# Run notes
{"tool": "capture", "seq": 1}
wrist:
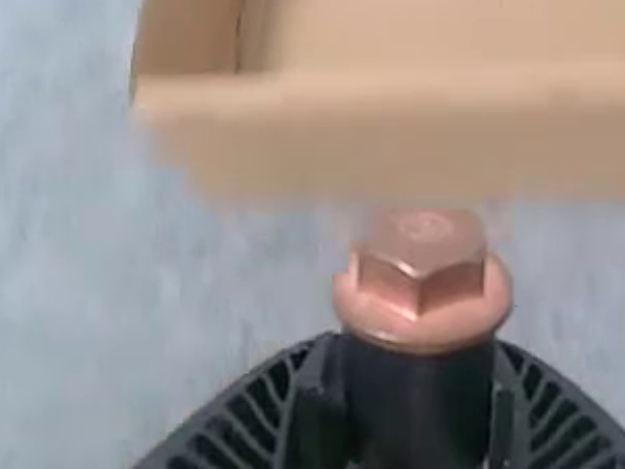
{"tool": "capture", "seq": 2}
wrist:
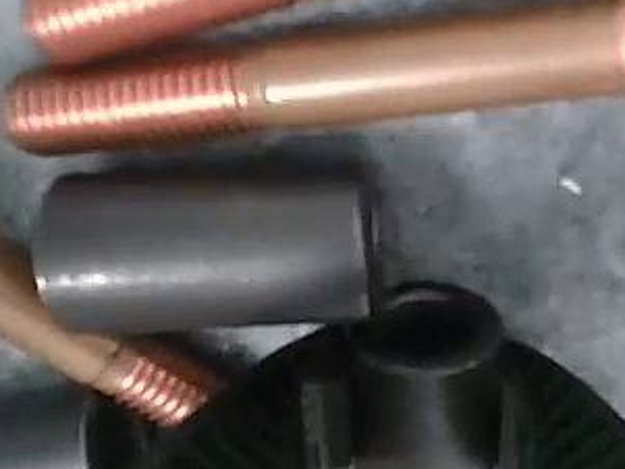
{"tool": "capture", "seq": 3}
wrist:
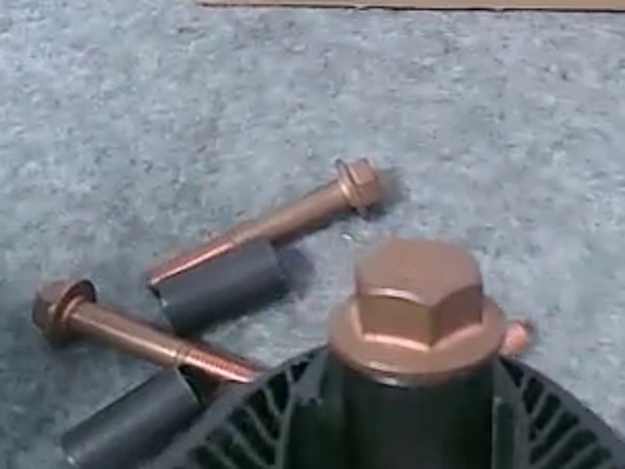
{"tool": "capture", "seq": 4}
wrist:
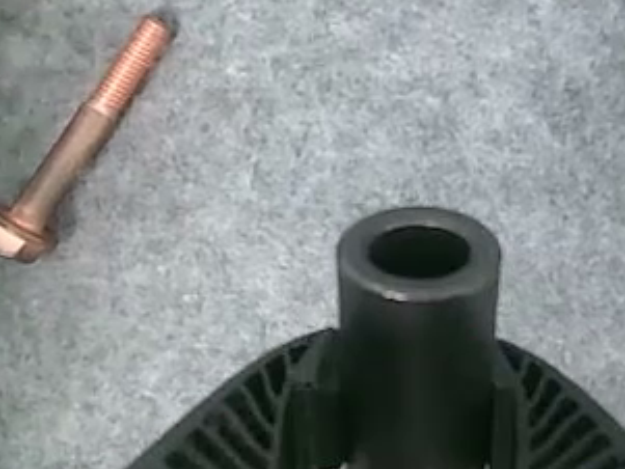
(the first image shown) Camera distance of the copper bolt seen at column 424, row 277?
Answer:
10.0 cm.
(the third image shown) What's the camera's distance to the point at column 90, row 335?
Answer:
Somewhere near 28.0 cm.
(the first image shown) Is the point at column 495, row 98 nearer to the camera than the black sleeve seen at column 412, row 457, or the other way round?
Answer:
That would be the black sleeve seen at column 412, row 457.
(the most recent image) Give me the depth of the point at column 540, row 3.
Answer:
About 24.4 cm from the camera.
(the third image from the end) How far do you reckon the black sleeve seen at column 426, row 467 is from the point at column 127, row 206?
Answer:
They're about 4.3 cm apart.
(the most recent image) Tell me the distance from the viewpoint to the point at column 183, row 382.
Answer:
26.8 cm, roughly.
